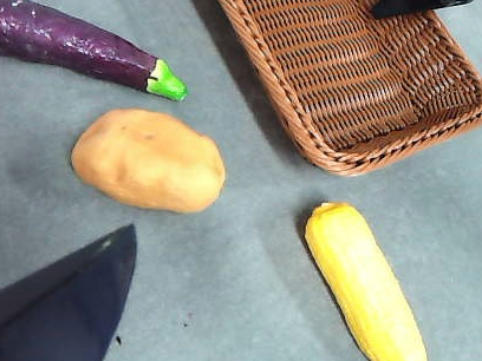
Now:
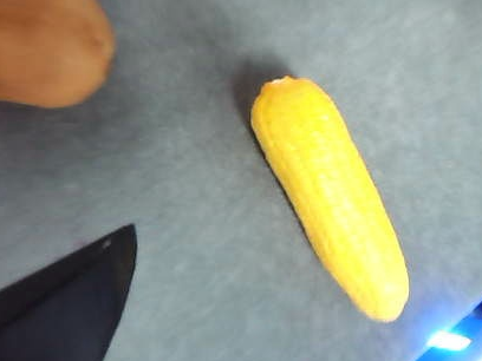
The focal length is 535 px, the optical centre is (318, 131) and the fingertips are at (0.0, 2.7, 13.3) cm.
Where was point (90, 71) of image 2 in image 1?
[213, 188]
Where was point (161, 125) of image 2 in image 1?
[244, 236]
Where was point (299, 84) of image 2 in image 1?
[340, 206]
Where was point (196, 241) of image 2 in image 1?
[267, 320]
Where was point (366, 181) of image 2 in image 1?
[389, 274]
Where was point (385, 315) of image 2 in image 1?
out of view
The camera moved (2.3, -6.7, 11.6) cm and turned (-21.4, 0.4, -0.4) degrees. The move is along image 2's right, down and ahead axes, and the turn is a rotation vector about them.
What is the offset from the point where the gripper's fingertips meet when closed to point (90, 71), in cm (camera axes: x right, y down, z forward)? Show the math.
Match in image 1: (213, 188)
Lens distortion: small
With the camera's turn undone = (213, 188) rotated by (21.4, -0.4, 0.4) degrees = (206, -16)
Parallax in x = 206 - 90 = 116 px
Pixels from centre = 206 - 318 = -112 px
Depth = (focal length * move right - pixels from centre * move ahead) / parallax = (535 * 2.3 - (-112) * 11.6) / 116 = (1230.5 - (-1299.2)) / 116 = 2529.7 / 116 = 21.8 cm
Right of the camera = (x - centre x) * depth / focal length = (90 - 318) * 21.8 / 535 = -9.3 cm
Down from the camera = (y - centre y) * depth / focal length = (71 - 131) * 21.8 / 535 = -2.4 cm
From the fingertips = (right, down, depth) - fingertips = (-9.3, -2.4, 21.8) - (0.0, 2.7, 13.3) = (-9.3, -5.1, 8.5) cm
If I closed now, would that point be between the fingertips? no
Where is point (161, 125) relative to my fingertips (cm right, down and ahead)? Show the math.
Match in image 1: (244, 236)
Lens distortion: small
With the camera's turn undone = (244, 236) rotated by (21.4, -0.4, 0.4) degrees = (240, 33)
Parallax in y = 33 - 125 = -92 px
Pixels from centre = 33 - 131 = -98 px
Depth = (focal length * move down - pixels from centre * move ahead) / parallax = (535 * (-6.7) - (-98) * 11.6) / (-92) = (-3584.5 - (-1136.8)) / (-92) = -2447.7 / (-92) = 26.6 cm
Right of the camera = (x - centre x) * depth / focal length = (161 - 318) * 26.6 / 535 = -7.8 cm
Down from the camera = (y - centre y) * depth / focal length = (125 - 131) * 26.6 / 535 = -0.3 cm
From the fingertips = (right, down, depth) - fingertips = (-7.8, -0.3, 26.6) - (0.0, 2.7, 13.3) = (-7.8, -3.0, 13.3) cm
If I closed now, would that point be between the fingertips? no
